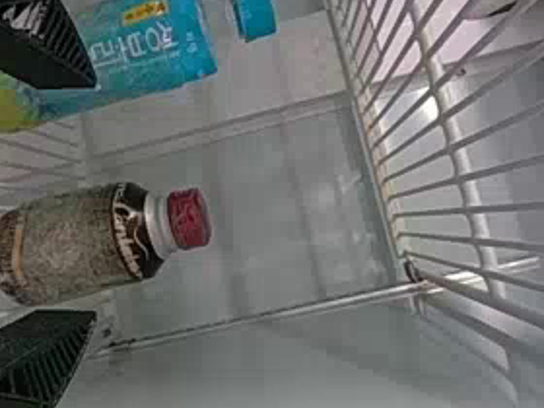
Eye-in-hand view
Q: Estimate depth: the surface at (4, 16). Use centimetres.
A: 11.8 cm
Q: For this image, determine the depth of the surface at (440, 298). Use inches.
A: 12.7 in
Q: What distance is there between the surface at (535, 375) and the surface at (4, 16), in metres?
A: 0.217 m
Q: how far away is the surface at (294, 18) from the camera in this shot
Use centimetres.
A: 42.9 cm
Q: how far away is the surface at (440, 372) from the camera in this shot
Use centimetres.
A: 18.5 cm
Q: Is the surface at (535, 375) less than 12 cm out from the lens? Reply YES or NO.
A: NO
